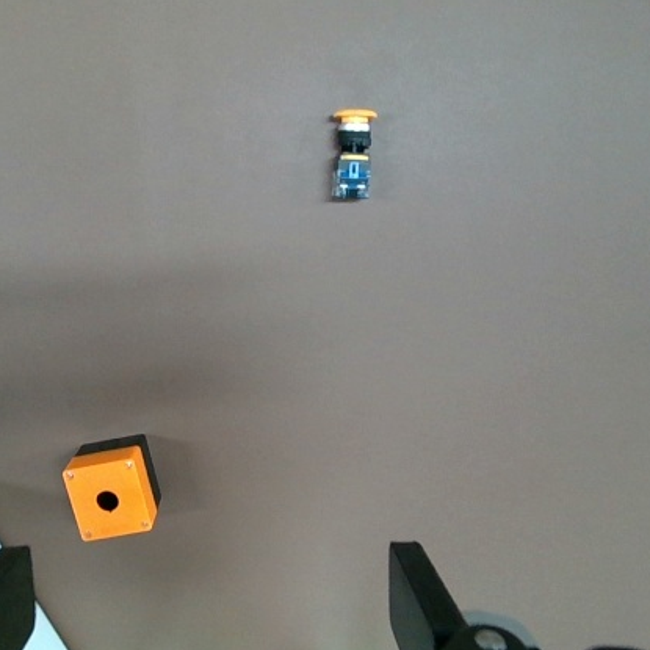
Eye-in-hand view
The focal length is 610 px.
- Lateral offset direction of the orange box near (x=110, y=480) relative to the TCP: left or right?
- Left.
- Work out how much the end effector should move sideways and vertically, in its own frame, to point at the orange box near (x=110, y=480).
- Left 12.1 centimetres, then down 12.8 centimetres.
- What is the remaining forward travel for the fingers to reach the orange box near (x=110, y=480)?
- 40.9 centimetres.
